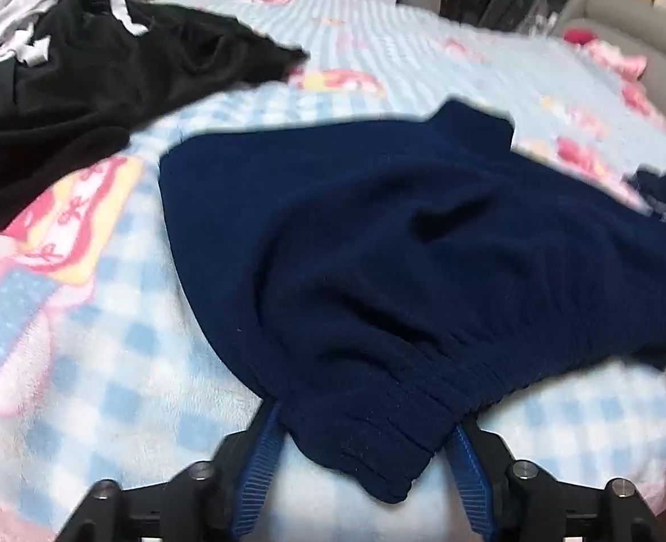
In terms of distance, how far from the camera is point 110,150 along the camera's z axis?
20.2 centimetres

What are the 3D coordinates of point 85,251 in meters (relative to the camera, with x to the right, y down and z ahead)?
(-0.125, -0.014, 0.145)

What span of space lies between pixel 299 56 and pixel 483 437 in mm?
481

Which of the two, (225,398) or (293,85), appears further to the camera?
(293,85)

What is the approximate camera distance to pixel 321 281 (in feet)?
0.421

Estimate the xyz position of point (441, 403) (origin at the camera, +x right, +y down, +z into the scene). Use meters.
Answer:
(0.036, 0.043, 0.106)

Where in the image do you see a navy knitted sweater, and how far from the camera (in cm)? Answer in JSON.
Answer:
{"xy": [397, 254], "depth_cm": 13.8}

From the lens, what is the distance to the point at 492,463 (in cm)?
7.5

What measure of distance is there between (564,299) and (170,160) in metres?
0.227

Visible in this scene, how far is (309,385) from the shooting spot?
114 mm

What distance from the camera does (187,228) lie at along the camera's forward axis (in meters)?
0.151

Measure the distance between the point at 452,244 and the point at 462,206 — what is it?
2.9cm

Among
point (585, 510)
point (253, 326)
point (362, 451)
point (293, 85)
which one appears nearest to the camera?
point (585, 510)

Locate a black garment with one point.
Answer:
[57,95]

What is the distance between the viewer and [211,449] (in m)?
0.097

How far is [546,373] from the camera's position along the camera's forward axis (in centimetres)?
13.1

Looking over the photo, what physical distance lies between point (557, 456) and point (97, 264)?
228mm

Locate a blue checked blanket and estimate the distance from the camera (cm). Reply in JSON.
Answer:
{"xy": [114, 333], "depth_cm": 11.9}

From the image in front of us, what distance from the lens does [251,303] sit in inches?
4.97

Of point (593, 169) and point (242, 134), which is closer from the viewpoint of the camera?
point (242, 134)
